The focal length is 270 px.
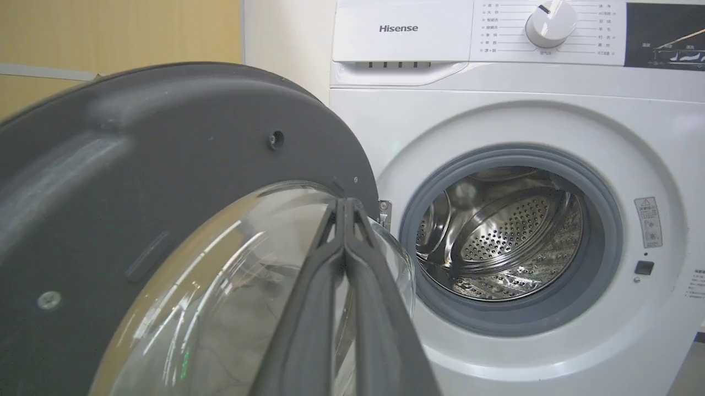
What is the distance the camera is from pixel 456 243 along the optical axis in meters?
0.815

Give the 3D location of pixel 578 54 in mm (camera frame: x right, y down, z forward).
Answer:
(296, -178, 333)

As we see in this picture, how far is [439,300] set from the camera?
19.08 inches

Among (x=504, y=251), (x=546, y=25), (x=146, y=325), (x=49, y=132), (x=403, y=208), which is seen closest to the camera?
(x=49, y=132)

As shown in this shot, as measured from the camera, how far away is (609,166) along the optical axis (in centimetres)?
36.4

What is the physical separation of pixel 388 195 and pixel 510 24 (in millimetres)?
293

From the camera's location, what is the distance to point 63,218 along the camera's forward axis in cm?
11.0

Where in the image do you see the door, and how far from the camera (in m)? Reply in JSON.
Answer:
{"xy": [165, 165], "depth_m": 0.142}

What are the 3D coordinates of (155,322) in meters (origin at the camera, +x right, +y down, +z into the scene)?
(-0.110, 0.074, 0.149)

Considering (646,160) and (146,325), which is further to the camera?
(646,160)

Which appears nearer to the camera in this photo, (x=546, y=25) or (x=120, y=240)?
(x=120, y=240)

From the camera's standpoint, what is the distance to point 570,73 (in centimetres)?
34.0

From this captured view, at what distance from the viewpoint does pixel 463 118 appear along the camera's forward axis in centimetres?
39.1

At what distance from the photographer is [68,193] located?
11.1cm

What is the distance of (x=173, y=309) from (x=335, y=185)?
0.169m

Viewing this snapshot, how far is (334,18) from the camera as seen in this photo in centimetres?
41.0

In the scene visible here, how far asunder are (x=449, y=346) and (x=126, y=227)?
543 millimetres

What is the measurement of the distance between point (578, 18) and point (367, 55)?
0.276 meters
